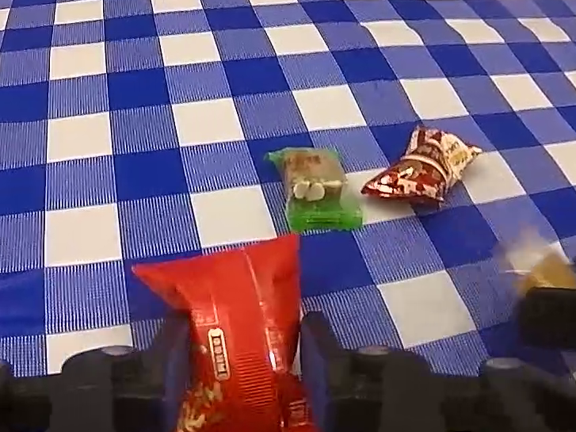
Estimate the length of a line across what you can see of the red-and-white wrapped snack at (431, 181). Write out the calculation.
Physical span ≈ 2.4 cm
Edge pixels: (402, 154), (448, 196)
Span in pixels = √((448 − 402)² + (196 − 154)²) = 62 px
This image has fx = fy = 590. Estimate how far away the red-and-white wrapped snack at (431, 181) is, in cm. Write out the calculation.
Distance = focal length × physical span / span in pixels = 590 × 2.4 / 62 = 22.8 cm
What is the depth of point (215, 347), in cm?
14.2
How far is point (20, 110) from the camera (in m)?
0.260
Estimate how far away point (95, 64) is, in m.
0.286
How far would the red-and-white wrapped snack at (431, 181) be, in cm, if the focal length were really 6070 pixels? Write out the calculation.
Distance = focal length × physical span / span in pixels = 6070 × 2.4 / 62 = 235.0 cm
